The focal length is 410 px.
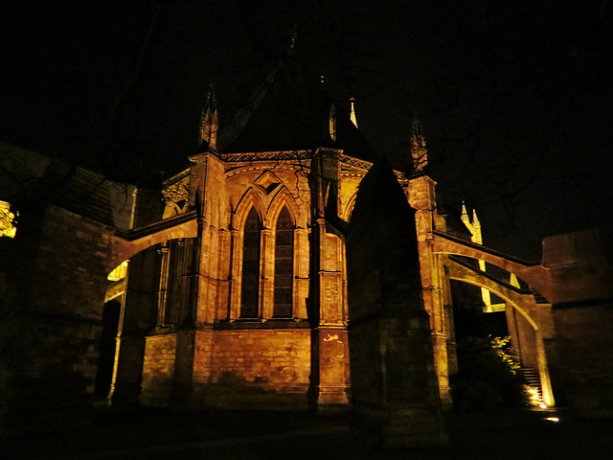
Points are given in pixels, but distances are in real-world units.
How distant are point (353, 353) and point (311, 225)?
6090 mm

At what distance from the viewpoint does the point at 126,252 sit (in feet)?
38.0

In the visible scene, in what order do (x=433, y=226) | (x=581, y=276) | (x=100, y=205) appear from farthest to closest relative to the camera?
1. (x=433, y=226)
2. (x=581, y=276)
3. (x=100, y=205)

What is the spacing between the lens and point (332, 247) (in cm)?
1329

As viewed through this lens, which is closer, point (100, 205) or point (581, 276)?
point (100, 205)

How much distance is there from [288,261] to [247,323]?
8.51 ft

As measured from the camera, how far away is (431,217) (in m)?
14.7

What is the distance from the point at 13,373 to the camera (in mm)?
8039

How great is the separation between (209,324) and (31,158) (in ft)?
46.2

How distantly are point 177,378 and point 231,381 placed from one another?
1645 millimetres

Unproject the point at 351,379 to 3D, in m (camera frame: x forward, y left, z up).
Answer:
(8.30, -0.92, -3.02)

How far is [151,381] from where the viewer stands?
547 inches

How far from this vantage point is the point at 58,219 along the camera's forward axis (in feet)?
30.7

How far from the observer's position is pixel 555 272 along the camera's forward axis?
13.1 metres

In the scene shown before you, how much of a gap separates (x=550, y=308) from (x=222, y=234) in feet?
37.7

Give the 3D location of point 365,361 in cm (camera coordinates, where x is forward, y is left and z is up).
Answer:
(762, -109, -243)

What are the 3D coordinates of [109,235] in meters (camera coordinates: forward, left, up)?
(10.73, 5.11, -0.14)

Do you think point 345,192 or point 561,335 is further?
point 345,192

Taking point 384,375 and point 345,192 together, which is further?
point 345,192

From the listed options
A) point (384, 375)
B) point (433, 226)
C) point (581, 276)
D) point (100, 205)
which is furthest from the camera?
point (433, 226)

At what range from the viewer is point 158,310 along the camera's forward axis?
15375 mm

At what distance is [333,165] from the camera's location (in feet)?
46.2

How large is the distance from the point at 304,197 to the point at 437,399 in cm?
906
